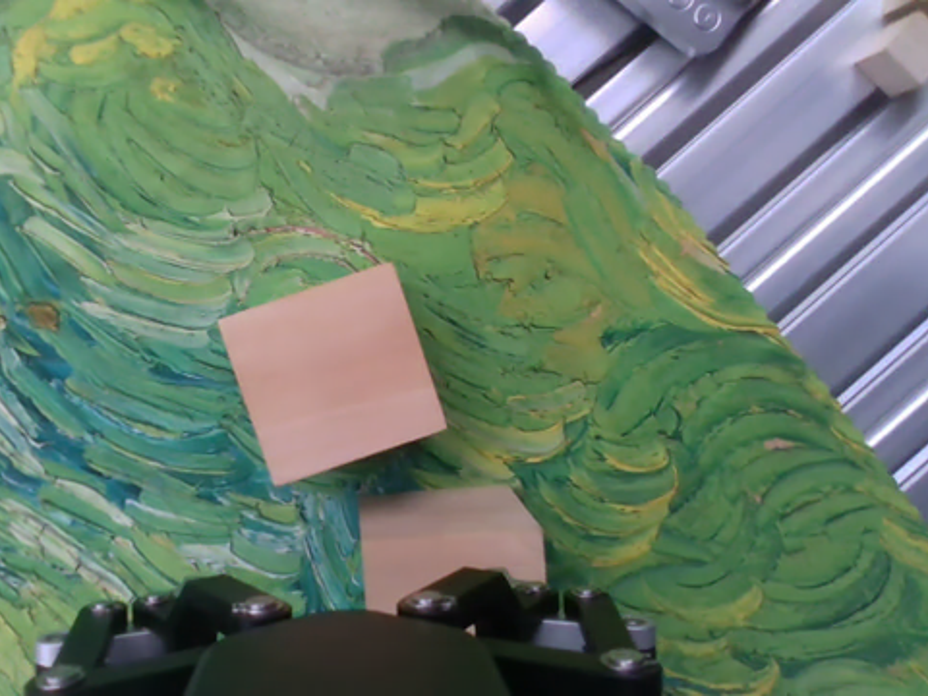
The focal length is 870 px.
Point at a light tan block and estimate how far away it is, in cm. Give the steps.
Position in the image: (325, 348)
Endpoints: (247, 403), (419, 345)
Apparent size = √((419 - 247)² + (403 - 345)²) = 182 px
Physical size ≈ 5.9 cm
Depth = focal length × physical size / apparent size = 870 × 5.9 / 182 = 28.2 cm
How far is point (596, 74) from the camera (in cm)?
34.1
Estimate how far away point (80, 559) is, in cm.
34.1
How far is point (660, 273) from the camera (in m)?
0.343
